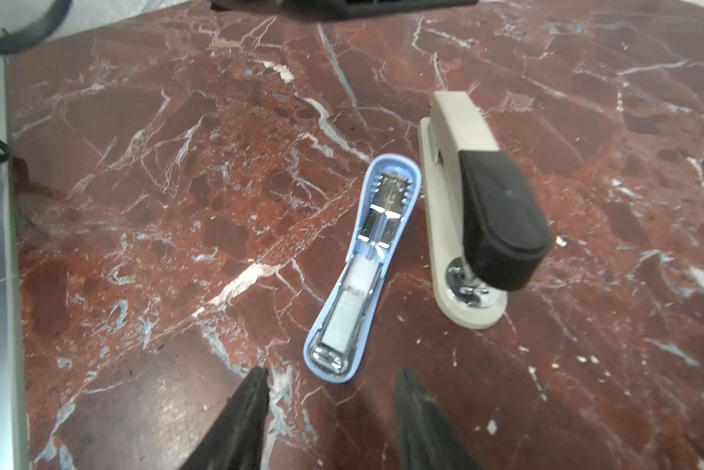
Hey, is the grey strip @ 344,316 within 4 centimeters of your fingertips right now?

no

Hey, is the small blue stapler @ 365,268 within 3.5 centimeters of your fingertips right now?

no

